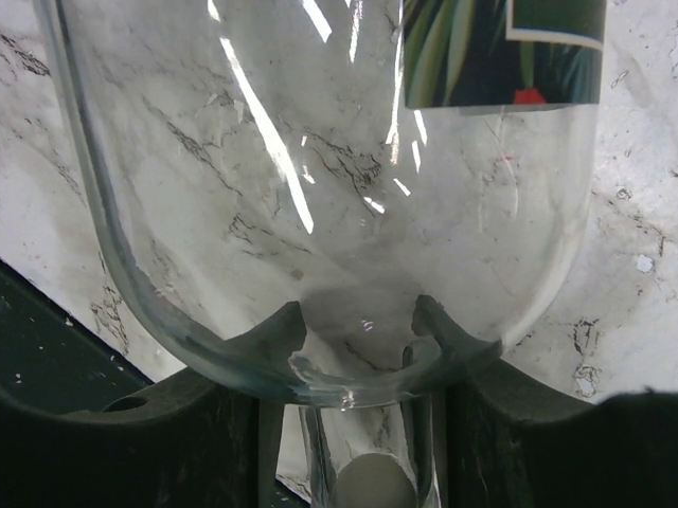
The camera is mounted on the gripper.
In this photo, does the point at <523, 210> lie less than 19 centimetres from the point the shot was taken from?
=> yes
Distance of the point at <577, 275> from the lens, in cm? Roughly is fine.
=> 14 centimetres
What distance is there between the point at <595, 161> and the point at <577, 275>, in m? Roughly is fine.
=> 0.04 metres
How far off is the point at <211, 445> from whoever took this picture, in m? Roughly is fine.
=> 0.07 metres
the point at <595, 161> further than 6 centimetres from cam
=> yes
